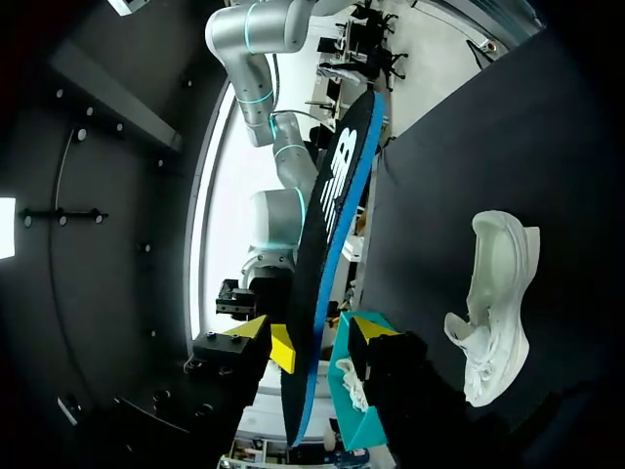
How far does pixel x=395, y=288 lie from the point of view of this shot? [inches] 23.5 inches
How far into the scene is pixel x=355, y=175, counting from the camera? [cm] 7.4 centimeters
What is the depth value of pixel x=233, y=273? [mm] 3078 millimeters
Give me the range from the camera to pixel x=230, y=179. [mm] 2989 millimeters
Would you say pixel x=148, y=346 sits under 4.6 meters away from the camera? yes
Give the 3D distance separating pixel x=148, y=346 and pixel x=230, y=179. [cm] 317.7 centimeters
